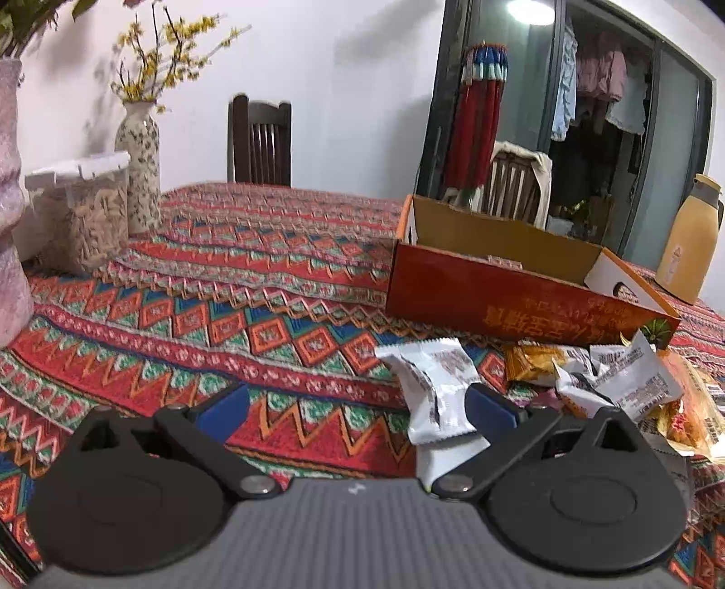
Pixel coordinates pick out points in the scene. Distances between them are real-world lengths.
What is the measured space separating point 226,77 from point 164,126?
0.901 feet

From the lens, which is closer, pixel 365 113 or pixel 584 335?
pixel 584 335

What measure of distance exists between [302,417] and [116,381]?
131 mm

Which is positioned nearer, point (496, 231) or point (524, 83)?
point (496, 231)

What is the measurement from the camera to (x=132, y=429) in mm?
74

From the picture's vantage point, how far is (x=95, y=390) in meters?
0.170

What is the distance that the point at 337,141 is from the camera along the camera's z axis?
70.69 inches

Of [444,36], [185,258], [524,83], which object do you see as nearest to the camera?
[185,258]

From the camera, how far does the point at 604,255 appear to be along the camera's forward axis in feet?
1.359

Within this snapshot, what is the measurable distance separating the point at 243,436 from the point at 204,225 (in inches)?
14.84

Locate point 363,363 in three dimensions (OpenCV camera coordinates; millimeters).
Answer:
(4, 44, 242)

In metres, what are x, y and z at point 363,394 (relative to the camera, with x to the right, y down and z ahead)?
(0.004, 0.059, 0.214)

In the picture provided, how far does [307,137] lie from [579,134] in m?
3.112

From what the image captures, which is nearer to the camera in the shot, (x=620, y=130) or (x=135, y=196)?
(x=135, y=196)

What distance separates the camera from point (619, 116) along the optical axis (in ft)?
6.448

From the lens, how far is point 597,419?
0.077 meters

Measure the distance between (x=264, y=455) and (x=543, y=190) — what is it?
5.891 feet

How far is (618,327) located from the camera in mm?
254

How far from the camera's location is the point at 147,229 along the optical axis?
40.8cm

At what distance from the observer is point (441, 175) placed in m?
1.603

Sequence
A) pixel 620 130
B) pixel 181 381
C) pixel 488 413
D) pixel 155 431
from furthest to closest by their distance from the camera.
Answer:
1. pixel 620 130
2. pixel 181 381
3. pixel 488 413
4. pixel 155 431

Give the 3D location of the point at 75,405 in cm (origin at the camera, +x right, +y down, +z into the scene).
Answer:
(-18.3, 6.6, 15.4)

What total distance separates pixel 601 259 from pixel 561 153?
3.429 meters
